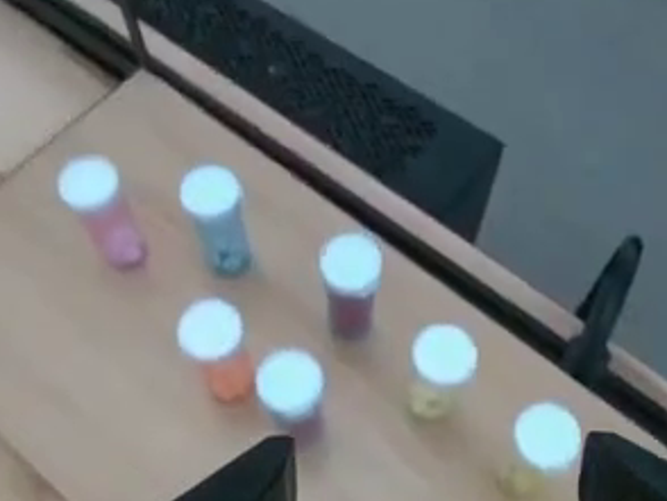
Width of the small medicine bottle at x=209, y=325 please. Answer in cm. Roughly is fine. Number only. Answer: 2
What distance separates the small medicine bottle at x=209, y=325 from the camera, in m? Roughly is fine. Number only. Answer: 0.30
